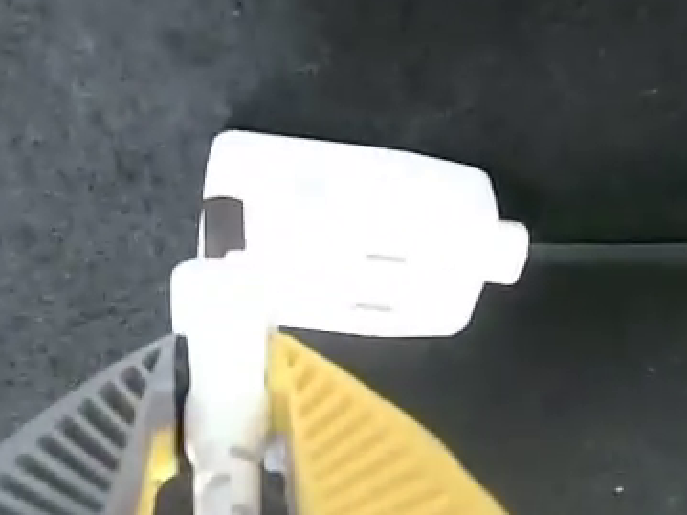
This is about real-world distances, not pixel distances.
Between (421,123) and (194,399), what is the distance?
0.064m

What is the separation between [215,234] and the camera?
0.421 ft

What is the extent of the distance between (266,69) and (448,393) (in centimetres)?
8.7

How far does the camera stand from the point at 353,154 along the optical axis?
0.150m

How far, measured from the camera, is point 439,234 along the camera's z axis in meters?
0.149

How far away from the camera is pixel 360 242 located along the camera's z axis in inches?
5.78

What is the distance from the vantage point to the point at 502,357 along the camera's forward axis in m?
0.191

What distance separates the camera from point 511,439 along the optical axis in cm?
20.6

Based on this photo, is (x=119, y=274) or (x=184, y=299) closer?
(x=184, y=299)

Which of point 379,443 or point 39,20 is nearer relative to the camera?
point 379,443

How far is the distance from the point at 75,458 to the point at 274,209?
0.187 ft

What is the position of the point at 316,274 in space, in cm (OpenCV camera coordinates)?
(-0.5, 0.3, 14.8)

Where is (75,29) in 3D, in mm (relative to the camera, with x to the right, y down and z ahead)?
(-45, -38, 141)

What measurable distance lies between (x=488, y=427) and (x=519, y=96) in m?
0.083

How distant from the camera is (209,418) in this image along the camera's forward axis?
125 millimetres

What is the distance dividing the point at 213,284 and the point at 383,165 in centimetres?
4.1

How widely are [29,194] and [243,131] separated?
4.5 cm

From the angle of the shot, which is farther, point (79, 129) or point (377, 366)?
point (377, 366)

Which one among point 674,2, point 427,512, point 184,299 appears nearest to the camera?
point 427,512

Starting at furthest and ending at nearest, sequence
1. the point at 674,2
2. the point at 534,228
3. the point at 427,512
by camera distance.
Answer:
the point at 534,228, the point at 674,2, the point at 427,512

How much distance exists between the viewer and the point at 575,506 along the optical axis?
0.727 feet

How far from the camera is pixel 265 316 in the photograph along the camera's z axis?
12.8 centimetres

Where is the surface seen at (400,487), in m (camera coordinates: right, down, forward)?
(0.006, 0.026, 0.101)
